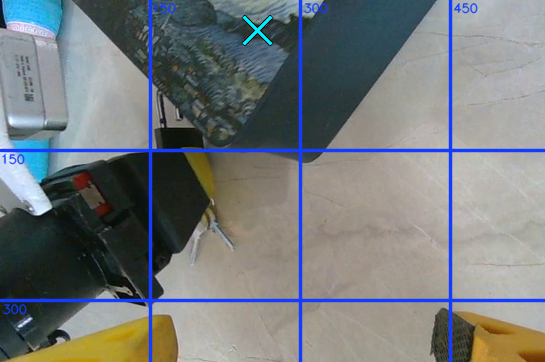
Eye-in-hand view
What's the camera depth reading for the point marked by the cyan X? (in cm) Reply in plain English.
The point marked by the cyan X has a depth from the camera of 14.6 cm.
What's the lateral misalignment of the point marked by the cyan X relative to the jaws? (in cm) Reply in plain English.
The left/right displacement of the point marked by the cyan X relative to the tool tip is 1.9 cm left.
